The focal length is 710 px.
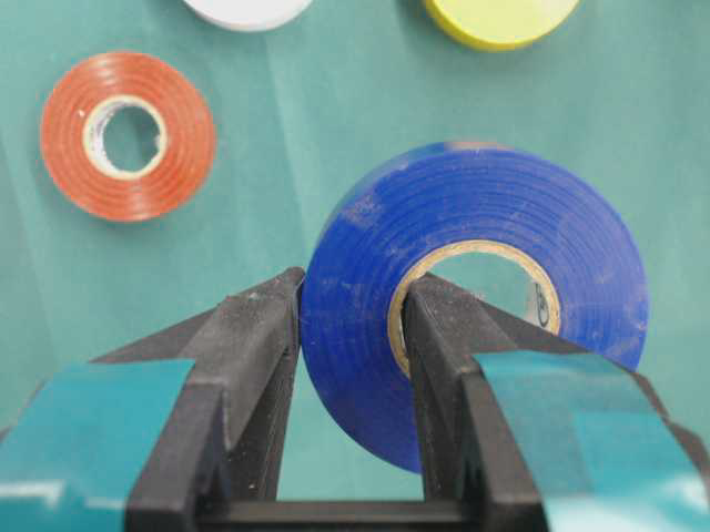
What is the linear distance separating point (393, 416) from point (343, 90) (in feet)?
0.751

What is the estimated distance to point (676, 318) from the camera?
347 millimetres

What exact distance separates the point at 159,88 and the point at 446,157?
0.739 ft

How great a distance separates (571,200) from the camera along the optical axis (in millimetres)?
122

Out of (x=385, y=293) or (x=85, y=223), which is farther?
(x=85, y=223)

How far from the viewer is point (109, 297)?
337 mm

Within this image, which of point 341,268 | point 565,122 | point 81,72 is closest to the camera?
point 341,268

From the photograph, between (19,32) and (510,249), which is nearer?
(510,249)

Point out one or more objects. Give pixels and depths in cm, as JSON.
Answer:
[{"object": "blue tape roll", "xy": [488, 195], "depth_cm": 12.1}]

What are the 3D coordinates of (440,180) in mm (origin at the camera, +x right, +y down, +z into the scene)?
(16, -14, 120)

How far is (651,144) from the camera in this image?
0.340 m

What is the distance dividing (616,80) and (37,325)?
11.86 inches

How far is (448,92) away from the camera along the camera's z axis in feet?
1.100

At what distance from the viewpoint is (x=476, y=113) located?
0.337 m

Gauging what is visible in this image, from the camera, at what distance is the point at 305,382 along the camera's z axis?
1.126 feet

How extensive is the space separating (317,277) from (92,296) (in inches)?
9.54

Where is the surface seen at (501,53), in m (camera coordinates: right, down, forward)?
(0.075, -0.098, 0.334)

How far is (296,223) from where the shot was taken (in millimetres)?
337
